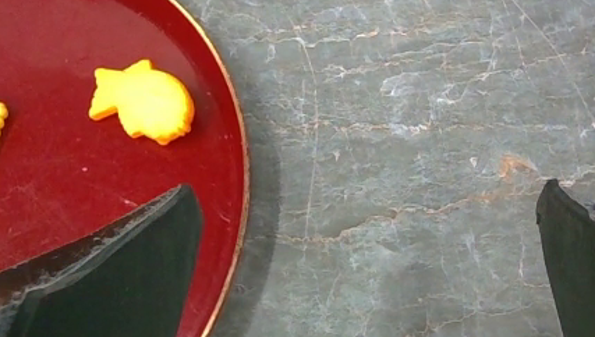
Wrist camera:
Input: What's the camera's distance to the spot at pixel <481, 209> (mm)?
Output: 302 mm
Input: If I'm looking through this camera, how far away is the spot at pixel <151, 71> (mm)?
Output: 319 mm
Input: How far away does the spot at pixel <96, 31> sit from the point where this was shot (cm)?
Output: 34.8 cm
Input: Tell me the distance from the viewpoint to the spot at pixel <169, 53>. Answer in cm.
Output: 33.7 cm
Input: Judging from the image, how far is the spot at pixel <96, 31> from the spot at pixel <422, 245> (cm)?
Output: 21.4 cm
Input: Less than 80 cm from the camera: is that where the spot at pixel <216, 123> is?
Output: yes
